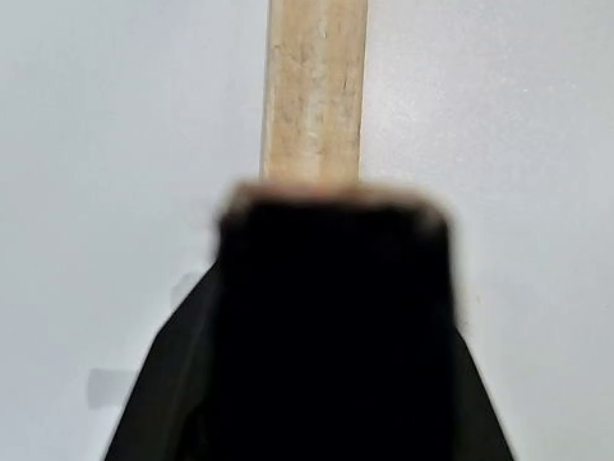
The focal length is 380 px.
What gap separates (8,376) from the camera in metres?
0.150

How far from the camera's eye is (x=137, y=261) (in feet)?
0.483

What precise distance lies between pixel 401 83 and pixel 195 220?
9.3cm

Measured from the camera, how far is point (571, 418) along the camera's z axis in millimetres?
154

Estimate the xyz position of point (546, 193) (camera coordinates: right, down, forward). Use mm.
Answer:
(92, -14, 147)

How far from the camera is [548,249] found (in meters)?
0.149

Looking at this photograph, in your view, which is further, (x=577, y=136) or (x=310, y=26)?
(x=577, y=136)

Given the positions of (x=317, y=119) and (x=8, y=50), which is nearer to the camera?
(x=317, y=119)

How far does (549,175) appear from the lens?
0.146 meters

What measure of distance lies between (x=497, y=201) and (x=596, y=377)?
80 mm

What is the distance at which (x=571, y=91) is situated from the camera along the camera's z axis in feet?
0.471

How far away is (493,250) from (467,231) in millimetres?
12

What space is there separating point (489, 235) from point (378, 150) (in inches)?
2.12

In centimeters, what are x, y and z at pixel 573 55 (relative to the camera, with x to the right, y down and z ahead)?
(10.1, -6.6, 14.3)

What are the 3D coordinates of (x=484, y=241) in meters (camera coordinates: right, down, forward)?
(0.068, 0.004, 0.148)

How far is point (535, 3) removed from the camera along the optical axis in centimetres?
14.1

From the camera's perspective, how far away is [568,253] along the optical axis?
0.149m

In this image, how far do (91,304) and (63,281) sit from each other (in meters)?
0.013

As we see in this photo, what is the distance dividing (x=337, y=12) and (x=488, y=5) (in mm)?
79

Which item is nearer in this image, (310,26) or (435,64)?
(310,26)

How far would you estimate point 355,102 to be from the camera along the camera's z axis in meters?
0.100
